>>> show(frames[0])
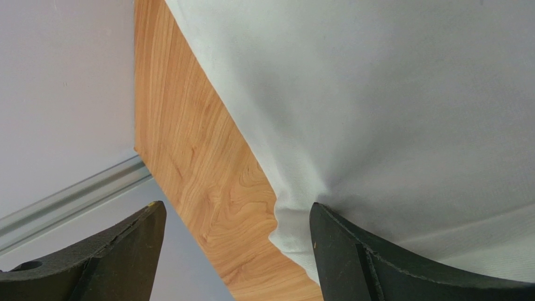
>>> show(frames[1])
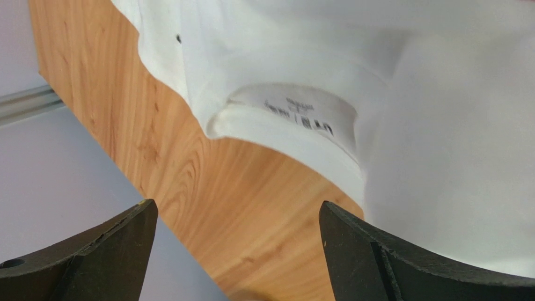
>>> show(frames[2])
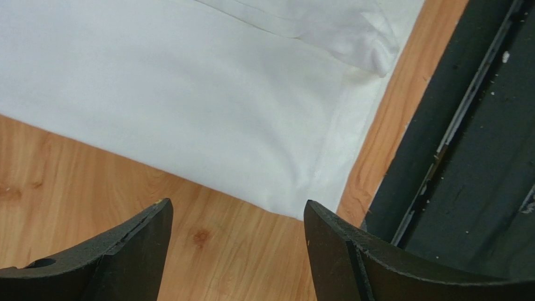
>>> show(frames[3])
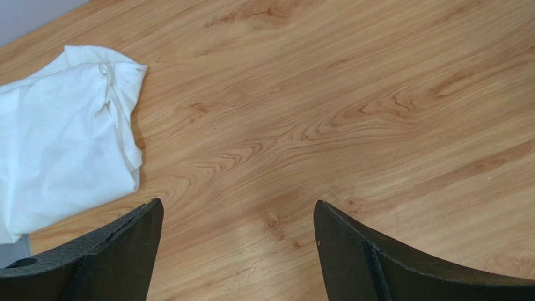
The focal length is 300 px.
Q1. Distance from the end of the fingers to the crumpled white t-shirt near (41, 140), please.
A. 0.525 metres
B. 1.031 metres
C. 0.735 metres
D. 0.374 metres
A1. D. 0.374 metres

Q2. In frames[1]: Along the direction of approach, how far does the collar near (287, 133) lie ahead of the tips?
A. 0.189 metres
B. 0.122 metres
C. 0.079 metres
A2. C. 0.079 metres

